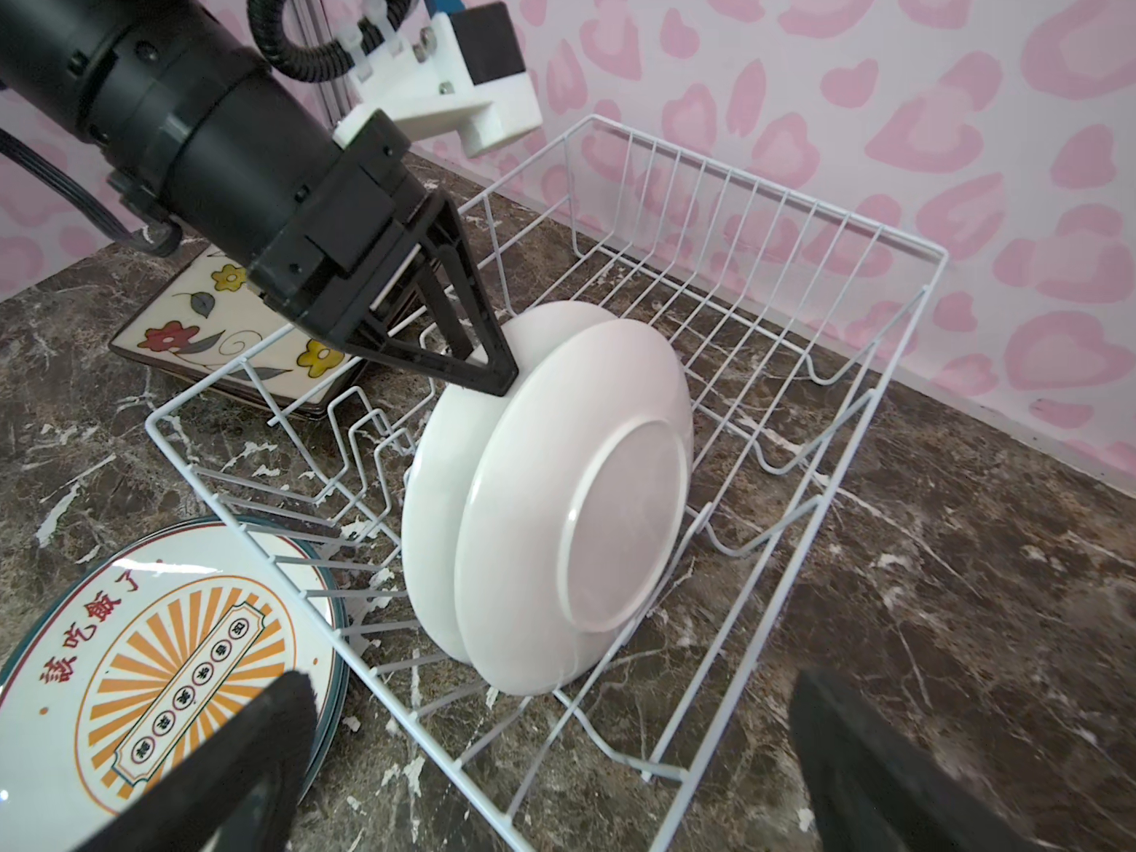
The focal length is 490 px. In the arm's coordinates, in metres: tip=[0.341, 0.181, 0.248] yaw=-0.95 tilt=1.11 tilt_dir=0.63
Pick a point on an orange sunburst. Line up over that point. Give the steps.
Orange sunburst: pixel (159, 658)
Spot straight below the gripper: (554, 773)
Offset right in the image ~ -0.250 m
Offset up in the image ~ 0.052 m
Image right, in the arm's axes = (cos(yaw), sin(yaw)) = (cos(-0.95), sin(-0.95)) = (0.582, -0.813)
Image up, in the arm's axes = (-sin(yaw), cos(yaw)) = (0.813, 0.582)
Move = offset right * image right + offset up * image up = -0.250 * (0.582, -0.813) + 0.052 * (0.813, 0.582) = (-0.103, 0.234) m
Goal = tip + move = (0.341, 0.181) + (-0.103, 0.234) = (0.238, 0.415) m
Distance to move = sqrt((-0.103)**2 + 0.234**2) = 0.256 m
Lined up before moving (within 0.02 m)? 0.256 >= 0.02, so no
